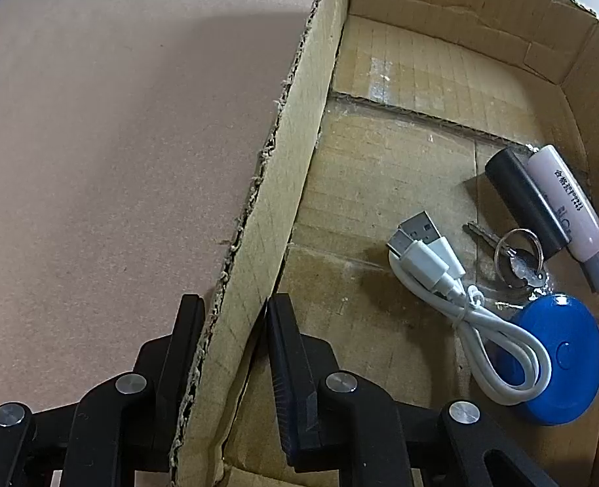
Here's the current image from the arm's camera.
Prompt: The spot at (282,242) is how far from the camera in cm? Number only.
Response: 13.4

Prompt: Guess how far the tan worktop at (14,193) is from the lens. Report lengths in cm. Number only.
Response: 14.6

Prompt: is the spot at (457,137) closer than 8 centimetres to the camera
Response: nope

Prompt: Give the depth of the spot at (494,87) relative to the camera. Report lengths in cm. Number only.
Response: 20.1

